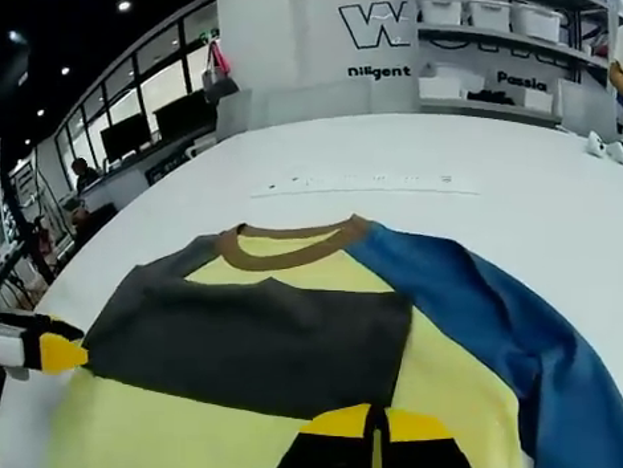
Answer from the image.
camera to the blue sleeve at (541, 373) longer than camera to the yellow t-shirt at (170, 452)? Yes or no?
no
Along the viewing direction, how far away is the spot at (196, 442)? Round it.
~0.11m
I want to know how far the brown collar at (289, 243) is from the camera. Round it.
~0.25m
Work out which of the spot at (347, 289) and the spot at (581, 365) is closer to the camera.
the spot at (581, 365)
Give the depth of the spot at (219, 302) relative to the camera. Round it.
~0.20m
